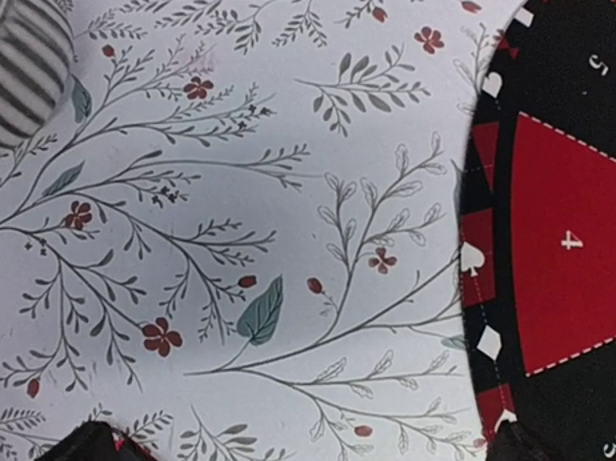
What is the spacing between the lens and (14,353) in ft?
0.656

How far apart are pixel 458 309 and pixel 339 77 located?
129mm

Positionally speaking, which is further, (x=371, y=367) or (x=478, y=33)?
(x=478, y=33)

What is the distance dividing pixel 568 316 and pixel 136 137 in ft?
0.779

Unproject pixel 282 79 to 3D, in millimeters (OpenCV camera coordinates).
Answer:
(-13, -77, 224)

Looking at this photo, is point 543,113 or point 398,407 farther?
point 543,113

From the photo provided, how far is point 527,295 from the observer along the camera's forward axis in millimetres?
202

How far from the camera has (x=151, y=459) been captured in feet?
0.629

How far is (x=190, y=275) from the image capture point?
0.207m

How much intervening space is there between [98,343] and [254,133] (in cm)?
12.9

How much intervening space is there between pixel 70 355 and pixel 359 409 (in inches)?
5.64

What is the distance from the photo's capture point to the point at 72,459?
0.074m

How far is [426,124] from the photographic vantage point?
21.9 cm

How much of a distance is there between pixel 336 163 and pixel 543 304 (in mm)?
124

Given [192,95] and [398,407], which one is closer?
[398,407]

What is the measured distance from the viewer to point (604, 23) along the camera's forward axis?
9.06 inches

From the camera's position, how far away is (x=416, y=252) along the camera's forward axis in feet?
0.683

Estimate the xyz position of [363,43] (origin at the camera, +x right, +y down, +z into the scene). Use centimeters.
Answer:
(3.0, -10.0, 22.8)

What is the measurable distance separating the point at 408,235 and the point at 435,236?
13mm

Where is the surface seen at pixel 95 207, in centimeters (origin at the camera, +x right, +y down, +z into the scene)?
(-10.8, -1.2, 21.3)

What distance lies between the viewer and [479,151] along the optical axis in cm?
21.5
